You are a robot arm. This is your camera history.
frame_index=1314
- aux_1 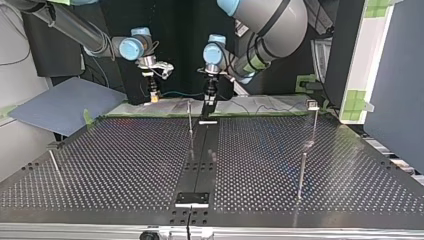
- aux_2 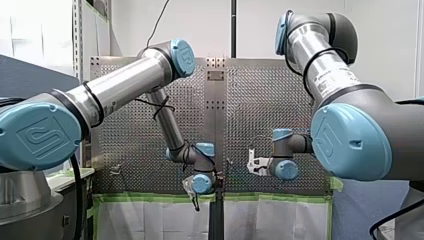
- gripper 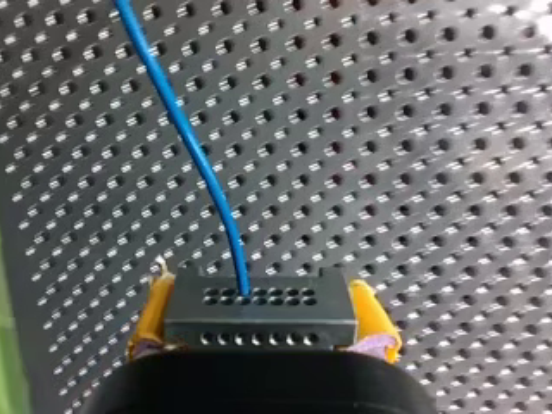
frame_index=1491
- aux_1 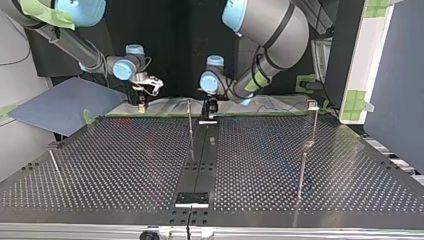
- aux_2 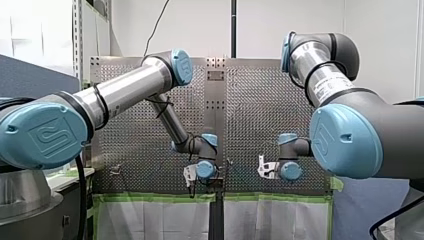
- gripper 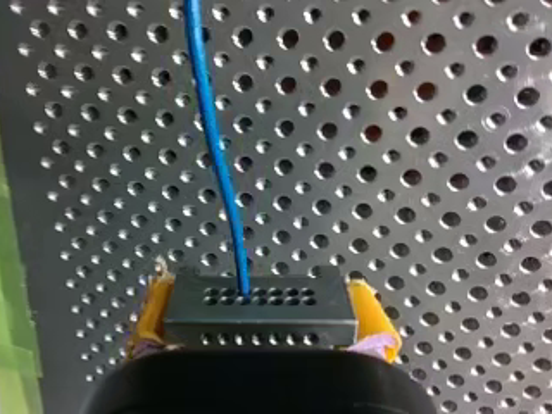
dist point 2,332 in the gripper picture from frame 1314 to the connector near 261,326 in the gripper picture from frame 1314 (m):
0.352
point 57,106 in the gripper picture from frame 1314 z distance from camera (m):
0.324
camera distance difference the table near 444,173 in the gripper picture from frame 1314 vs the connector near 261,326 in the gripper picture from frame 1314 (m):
0.205
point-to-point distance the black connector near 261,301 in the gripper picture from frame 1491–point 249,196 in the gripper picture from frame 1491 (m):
0.161
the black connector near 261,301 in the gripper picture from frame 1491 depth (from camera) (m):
0.113
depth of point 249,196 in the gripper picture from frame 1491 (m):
0.271
